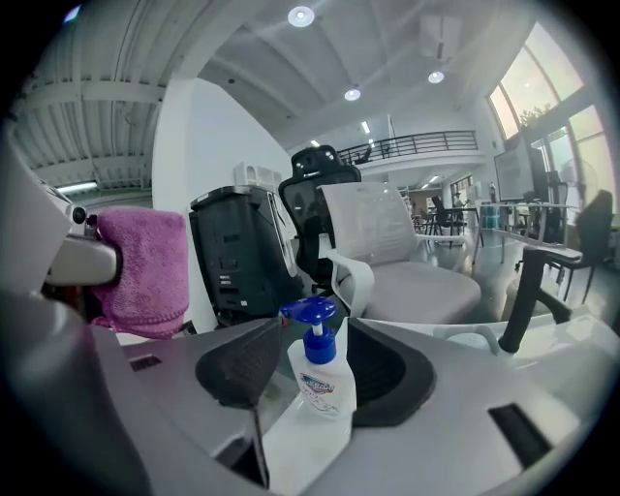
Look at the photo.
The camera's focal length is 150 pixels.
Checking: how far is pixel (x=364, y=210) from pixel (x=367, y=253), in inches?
Estimated: 8.2 in.

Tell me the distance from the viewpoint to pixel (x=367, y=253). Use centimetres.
66.6 cm.

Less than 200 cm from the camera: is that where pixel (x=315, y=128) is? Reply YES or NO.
NO.

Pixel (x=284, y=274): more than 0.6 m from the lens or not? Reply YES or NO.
YES.

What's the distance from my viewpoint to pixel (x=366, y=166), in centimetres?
Looks like 470.3 cm.

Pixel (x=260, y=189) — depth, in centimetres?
Roughly 98.4 cm from the viewpoint.

